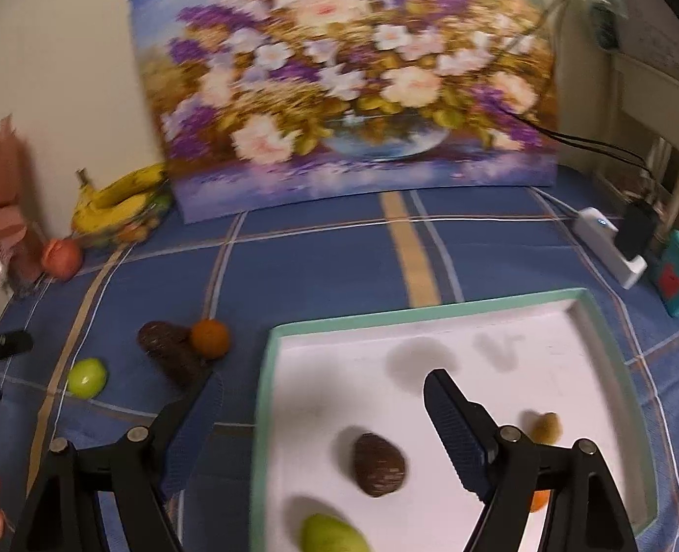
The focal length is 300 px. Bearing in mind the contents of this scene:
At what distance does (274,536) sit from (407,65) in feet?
1.54

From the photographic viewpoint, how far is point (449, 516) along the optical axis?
13.5cm

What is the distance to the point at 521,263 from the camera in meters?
0.27

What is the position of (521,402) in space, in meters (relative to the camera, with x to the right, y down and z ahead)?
(0.139, 0.092, 0.182)

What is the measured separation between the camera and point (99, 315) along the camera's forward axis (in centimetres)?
29.4

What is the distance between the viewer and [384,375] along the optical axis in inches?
8.46

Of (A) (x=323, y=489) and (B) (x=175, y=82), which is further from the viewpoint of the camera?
(B) (x=175, y=82)

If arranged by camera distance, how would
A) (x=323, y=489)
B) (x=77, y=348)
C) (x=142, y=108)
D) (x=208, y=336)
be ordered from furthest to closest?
(x=142, y=108), (x=77, y=348), (x=208, y=336), (x=323, y=489)

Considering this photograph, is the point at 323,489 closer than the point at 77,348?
Yes

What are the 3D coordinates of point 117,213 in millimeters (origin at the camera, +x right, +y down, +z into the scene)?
(-335, -101, 361)

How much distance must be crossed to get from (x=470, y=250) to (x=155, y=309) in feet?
1.14

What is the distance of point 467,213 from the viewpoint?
339 mm

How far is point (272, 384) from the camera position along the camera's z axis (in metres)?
0.20

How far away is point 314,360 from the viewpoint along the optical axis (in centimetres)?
23.0

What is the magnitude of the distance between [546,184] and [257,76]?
0.44m

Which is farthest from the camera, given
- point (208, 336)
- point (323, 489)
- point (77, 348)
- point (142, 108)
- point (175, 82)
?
point (142, 108)

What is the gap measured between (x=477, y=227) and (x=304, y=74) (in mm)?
273

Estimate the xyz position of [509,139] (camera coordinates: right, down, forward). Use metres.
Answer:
(0.239, -0.193, 0.342)

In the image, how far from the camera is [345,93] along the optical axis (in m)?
0.32

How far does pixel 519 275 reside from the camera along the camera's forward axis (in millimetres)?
264

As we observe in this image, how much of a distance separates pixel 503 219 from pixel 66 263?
661 millimetres

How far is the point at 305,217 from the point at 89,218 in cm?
36.9

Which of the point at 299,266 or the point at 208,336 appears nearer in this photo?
the point at 208,336
